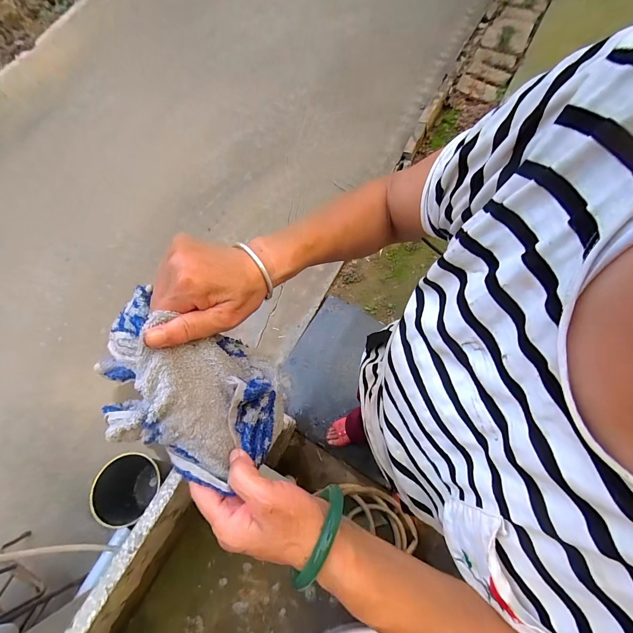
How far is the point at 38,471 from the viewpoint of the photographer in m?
1.24

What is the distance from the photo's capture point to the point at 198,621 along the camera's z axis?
1.810ft

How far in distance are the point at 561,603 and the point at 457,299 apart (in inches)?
7.99

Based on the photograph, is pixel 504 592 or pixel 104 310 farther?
pixel 104 310

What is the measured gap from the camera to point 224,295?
24.9 centimetres

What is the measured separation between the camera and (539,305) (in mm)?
190

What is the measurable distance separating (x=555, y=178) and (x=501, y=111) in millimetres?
80

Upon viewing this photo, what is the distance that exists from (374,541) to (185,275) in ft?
0.88

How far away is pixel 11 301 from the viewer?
156.4cm

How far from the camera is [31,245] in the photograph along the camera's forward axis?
168.8 cm

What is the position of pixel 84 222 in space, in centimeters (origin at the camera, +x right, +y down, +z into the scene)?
(-125.4, -50.9, 166.6)

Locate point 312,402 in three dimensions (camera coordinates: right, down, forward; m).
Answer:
(-0.016, 0.375, 1.338)

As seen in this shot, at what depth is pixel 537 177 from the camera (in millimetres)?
185

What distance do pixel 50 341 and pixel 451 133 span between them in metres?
2.38

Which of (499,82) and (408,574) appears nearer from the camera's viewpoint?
(408,574)

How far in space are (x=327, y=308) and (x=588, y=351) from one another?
4.309 ft

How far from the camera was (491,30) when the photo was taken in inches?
76.24

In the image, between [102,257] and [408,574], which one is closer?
[408,574]

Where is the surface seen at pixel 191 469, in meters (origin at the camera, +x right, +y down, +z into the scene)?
(-0.101, 0.125, 0.250)

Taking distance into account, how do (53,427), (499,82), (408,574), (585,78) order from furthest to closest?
(499,82) → (53,427) → (408,574) → (585,78)

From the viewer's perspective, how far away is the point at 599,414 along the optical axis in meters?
0.16

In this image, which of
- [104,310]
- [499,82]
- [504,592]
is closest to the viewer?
[504,592]
